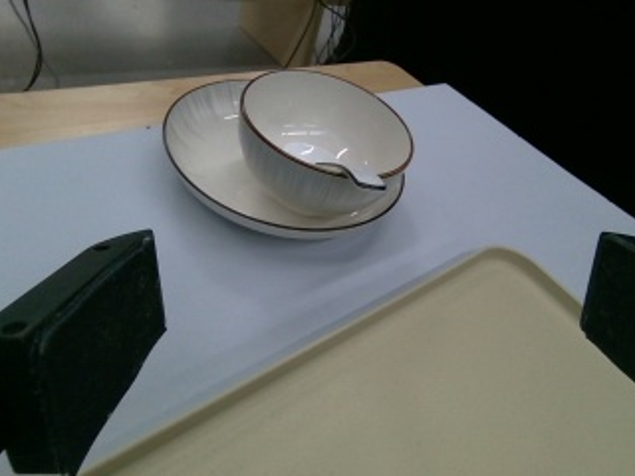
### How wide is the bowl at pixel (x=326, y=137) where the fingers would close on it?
4.5 in, roughly.

